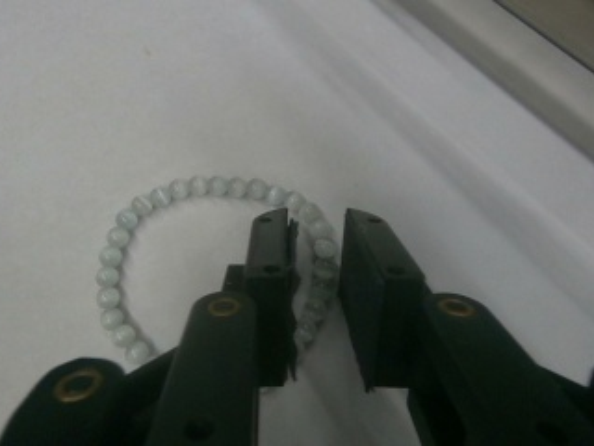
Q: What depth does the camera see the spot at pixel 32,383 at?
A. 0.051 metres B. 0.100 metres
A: B.
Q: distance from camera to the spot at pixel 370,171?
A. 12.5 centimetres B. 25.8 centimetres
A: A.
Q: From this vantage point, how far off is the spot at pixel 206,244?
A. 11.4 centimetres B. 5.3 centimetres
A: A.
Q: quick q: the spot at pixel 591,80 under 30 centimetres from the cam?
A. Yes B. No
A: A.
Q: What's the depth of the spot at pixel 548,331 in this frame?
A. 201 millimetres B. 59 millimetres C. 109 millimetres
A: C.
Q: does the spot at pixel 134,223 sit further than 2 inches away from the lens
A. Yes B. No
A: A.
